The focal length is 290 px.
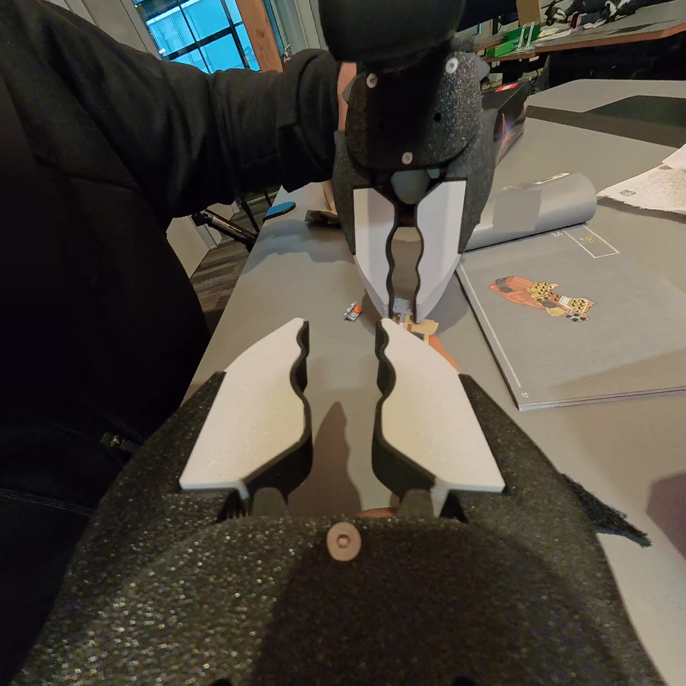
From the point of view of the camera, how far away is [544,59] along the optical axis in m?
2.407

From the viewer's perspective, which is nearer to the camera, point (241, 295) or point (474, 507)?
point (474, 507)

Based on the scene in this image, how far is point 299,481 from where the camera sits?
2.99 inches

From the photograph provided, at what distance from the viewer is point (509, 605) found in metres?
0.043

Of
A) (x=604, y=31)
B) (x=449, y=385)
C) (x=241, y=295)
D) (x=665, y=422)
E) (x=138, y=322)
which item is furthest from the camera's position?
(x=604, y=31)

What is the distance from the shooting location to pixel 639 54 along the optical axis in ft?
5.466

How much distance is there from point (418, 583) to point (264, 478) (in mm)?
36

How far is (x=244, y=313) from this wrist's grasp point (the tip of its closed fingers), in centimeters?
24.1

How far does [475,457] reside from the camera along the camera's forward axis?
0.224ft

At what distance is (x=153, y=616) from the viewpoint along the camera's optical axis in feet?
0.135

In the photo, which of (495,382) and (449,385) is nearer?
(449,385)

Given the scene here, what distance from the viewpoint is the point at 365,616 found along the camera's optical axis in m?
0.042

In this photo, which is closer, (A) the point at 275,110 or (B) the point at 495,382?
(B) the point at 495,382

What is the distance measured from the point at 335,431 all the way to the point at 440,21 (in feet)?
0.641

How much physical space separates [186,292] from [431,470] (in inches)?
13.43

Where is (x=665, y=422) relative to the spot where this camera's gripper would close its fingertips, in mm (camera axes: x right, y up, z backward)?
(165, -50, -3)

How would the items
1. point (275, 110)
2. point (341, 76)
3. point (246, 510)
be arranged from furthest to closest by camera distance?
point (275, 110)
point (341, 76)
point (246, 510)

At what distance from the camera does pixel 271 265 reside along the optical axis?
1.407 ft

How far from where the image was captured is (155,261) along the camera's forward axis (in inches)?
11.31

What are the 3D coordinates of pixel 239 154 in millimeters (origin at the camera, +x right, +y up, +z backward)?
(-117, 214, -327)

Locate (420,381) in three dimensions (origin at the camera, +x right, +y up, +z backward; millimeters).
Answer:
(24, -12, -91)

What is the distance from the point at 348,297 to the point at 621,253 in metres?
0.236

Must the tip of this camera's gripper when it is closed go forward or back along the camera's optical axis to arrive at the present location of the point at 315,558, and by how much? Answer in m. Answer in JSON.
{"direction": "back", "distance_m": 0.096}

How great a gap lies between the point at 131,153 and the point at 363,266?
277mm

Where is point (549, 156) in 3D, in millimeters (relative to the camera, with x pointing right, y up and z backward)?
(300, 271, -419)

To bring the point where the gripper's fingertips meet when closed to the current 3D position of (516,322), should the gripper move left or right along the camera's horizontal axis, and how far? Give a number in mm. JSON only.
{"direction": "right", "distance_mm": 130}

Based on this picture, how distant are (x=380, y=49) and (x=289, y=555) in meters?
0.138
